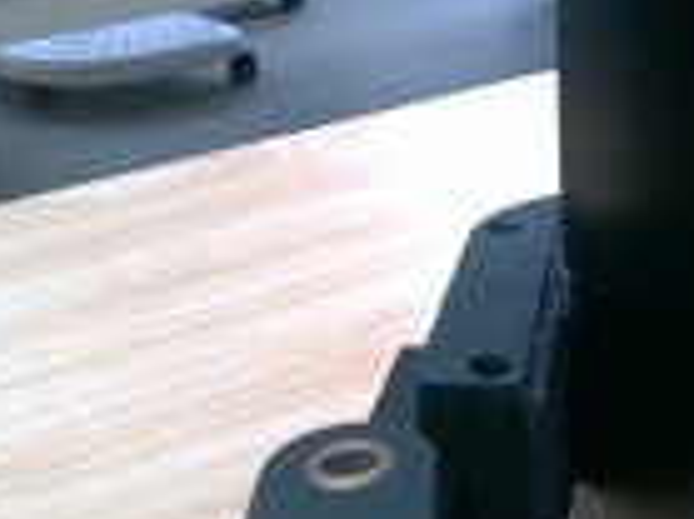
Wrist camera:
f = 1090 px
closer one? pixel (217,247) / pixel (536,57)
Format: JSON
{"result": "pixel (217,247)"}
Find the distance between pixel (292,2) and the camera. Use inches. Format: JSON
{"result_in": 88.7}
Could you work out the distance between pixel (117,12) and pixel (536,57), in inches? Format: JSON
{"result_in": 30.3}
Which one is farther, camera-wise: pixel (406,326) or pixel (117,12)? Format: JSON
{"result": "pixel (117,12)"}
